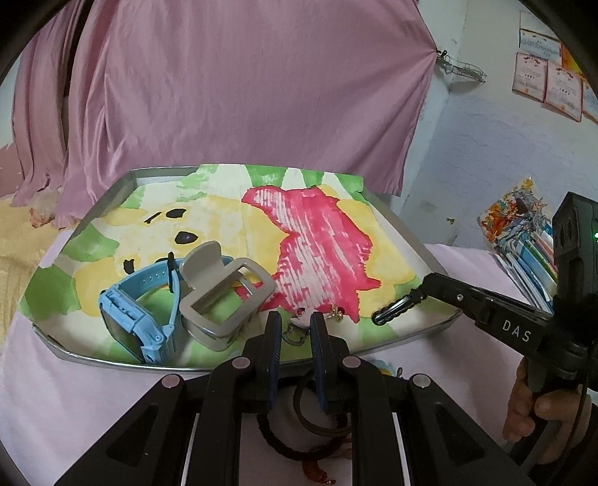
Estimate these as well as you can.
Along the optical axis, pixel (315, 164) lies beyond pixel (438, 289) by 76.3 centimeters.
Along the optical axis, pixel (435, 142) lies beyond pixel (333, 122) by 21.1 centimeters.
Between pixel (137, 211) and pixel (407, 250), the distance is 32.3 centimeters.
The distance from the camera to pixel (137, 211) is 21.5 centimeters.
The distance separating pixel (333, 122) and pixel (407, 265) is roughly 80.9 centimeters.
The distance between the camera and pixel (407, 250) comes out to 25.5 centimeters.
